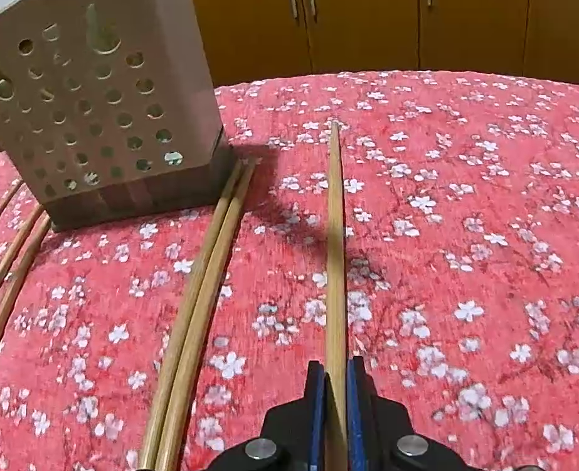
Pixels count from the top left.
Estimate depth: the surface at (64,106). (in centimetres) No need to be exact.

About 16 centimetres.

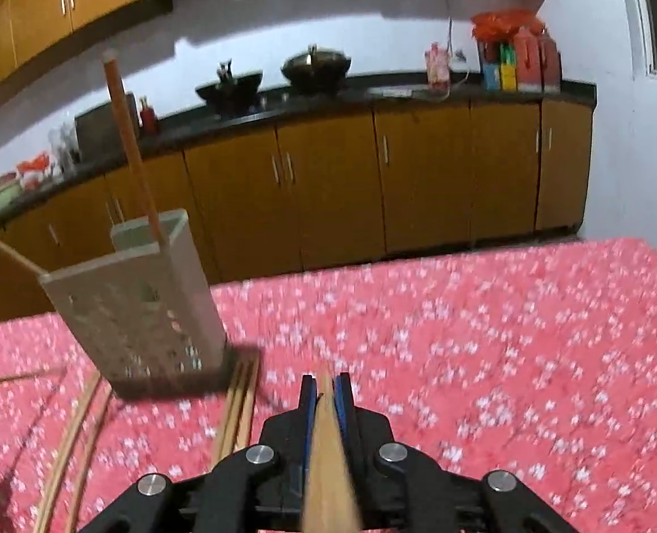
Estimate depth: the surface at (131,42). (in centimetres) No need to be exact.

About 140 centimetres.

